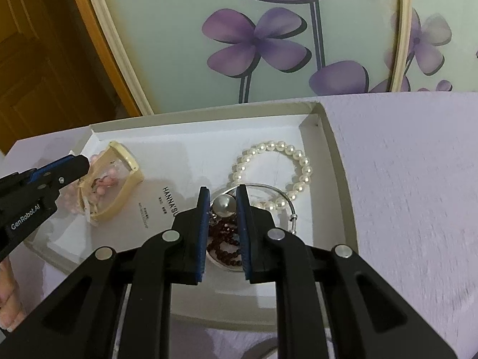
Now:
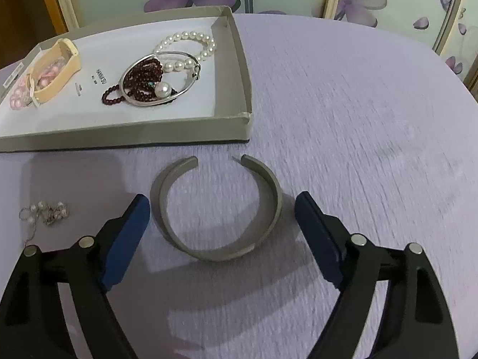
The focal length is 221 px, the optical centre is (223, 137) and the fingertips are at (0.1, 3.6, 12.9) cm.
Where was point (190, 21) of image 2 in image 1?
[273, 119]
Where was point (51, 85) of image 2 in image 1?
[110, 207]
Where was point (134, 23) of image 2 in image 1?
[203, 118]
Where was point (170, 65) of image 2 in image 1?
[259, 207]
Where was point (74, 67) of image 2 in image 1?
[135, 181]
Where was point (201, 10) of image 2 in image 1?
[287, 106]
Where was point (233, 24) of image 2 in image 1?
[328, 127]
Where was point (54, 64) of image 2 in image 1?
[110, 166]
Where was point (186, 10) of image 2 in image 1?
[268, 105]
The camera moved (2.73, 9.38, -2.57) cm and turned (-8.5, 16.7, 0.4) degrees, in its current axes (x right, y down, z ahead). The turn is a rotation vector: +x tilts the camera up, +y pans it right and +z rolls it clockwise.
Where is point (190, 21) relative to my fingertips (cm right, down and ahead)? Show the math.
In image 1: (273, 119)
Lens distortion: too large to triangulate
Depth by eye ≈ 24.7 cm
Right of the camera ≈ -4.1 cm
Down from the camera ≈ -14.6 cm
From the fingertips = (right, down, depth) − fingertips = (-4.1, -14.6, 24.7) − (0.1, 3.6, 12.9) = (-4.2, -18.2, 11.8) cm
Is that point where the fingertips would close? no
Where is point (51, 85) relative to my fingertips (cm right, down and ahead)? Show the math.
In image 1: (110, 207)
Lens distortion: too large to triangulate
Depth by eye ≈ 17.2 cm
Right of the camera ≈ -17.8 cm
Down from the camera ≈ -5.4 cm
From the fingertips = (right, down, depth) − fingertips = (-17.8, -5.4, 17.2) − (0.1, 3.6, 12.9) = (-17.9, -9.0, 4.3) cm
Is that point where the fingertips would close? no
